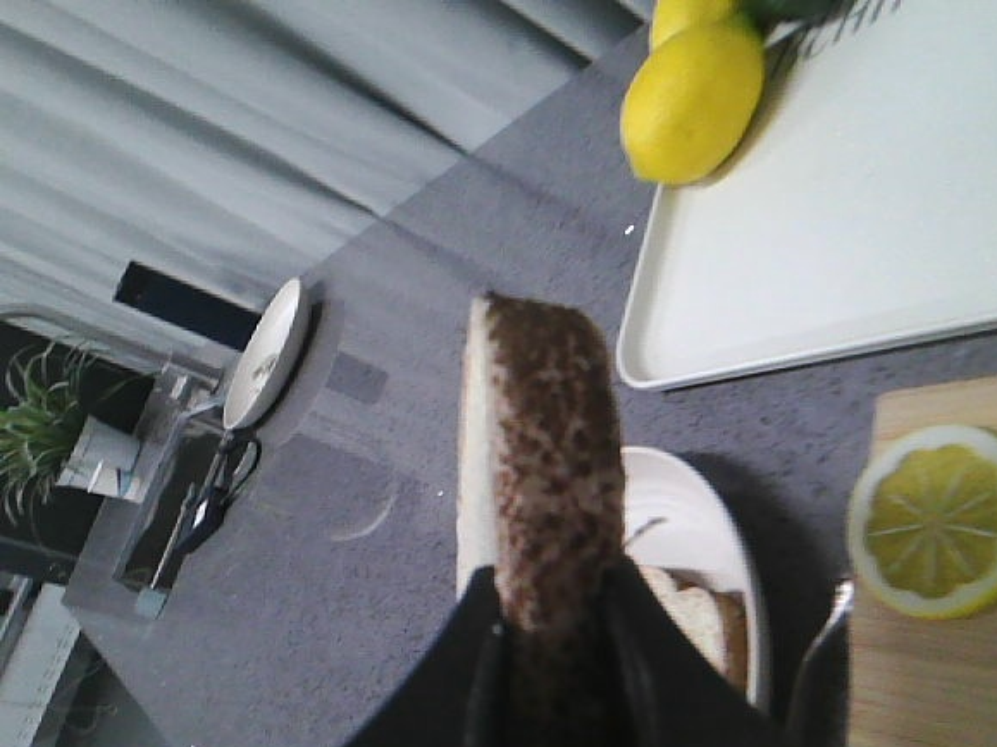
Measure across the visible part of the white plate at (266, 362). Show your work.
Real size ≈ 19.0 cm
Edge pixels: (234, 427), (303, 289)
Size in pixels = √((303 - 234)² + (427 - 289)²) = 154 px
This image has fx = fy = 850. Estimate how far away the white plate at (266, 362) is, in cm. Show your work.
Distance = focal length · real size / size in pixels = 850 · 19.0 / 154 = 104.9 cm
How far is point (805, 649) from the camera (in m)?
0.28
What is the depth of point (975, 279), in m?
0.29
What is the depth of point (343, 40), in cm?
72.6
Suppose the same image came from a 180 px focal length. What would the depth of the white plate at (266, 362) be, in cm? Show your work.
Distance = focal length · real size / size in pixels = 180 · 19.0 / 154 = 22.2 cm
